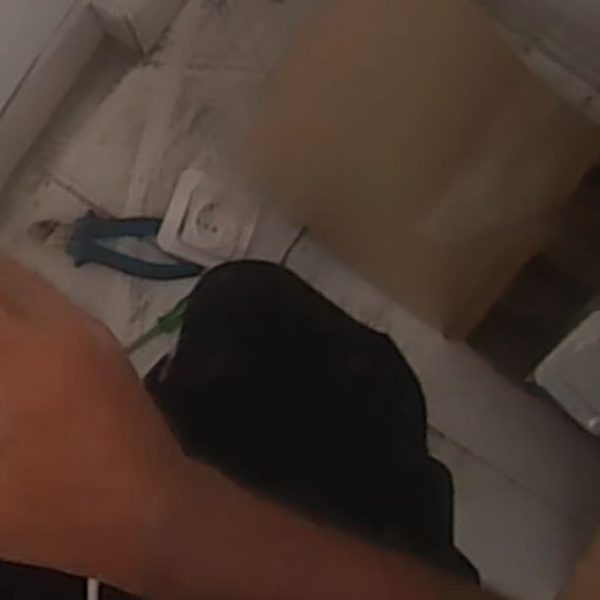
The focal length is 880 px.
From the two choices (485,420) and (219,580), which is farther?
(485,420)

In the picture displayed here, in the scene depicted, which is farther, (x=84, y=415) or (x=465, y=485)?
(x=465, y=485)

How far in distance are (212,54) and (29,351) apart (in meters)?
0.583

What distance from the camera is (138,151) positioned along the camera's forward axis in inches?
32.82

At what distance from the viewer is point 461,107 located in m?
0.822

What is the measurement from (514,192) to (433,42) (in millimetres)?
160

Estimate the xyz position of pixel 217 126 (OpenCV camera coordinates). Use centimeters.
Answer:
(-7.7, -16.2, 82.9)

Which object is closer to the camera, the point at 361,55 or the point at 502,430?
the point at 502,430

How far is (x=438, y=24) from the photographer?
0.817 m

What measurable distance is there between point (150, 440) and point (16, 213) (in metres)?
0.571

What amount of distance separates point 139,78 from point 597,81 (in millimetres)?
441

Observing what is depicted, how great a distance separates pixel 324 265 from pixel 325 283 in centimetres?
1.8

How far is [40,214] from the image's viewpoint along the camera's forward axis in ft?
2.720

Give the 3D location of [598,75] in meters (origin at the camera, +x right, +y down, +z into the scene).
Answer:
(0.290, -0.219, 0.852)

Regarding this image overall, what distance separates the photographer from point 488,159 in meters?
0.813

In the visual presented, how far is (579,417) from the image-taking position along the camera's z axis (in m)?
0.726

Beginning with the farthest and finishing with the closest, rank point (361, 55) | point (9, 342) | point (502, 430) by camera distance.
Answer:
point (361, 55) → point (502, 430) → point (9, 342)

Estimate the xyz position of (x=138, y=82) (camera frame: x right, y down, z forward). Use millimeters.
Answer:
(-150, -203, 829)

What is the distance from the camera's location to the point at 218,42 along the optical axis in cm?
82.2

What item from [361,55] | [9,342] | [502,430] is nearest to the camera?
[9,342]

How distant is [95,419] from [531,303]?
0.530 meters

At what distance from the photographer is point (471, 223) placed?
80.7 centimetres

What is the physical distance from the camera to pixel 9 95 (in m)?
0.708
